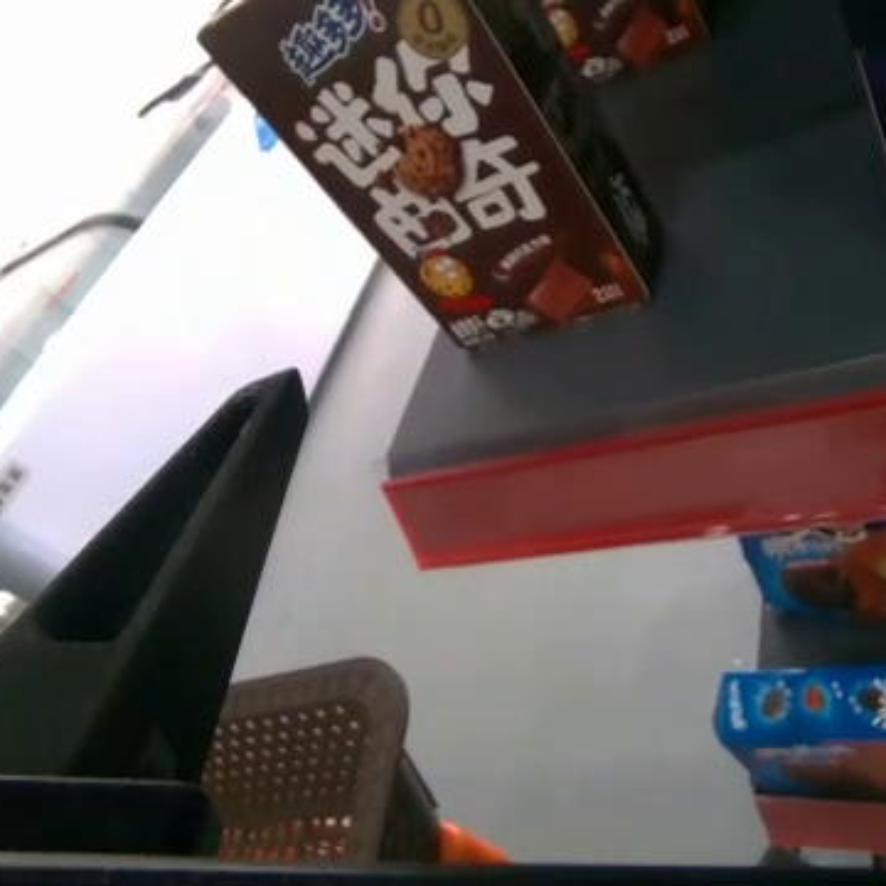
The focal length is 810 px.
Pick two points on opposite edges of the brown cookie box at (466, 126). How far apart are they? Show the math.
Actual size ≈ 9.1 cm
Edge pixels: (355, 222), (557, 49)
Apparent size = √((557 - 355)² + (222 - 49)²) = 266 px
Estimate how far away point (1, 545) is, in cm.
154.2
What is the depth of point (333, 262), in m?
2.403
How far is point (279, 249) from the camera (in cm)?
225.7
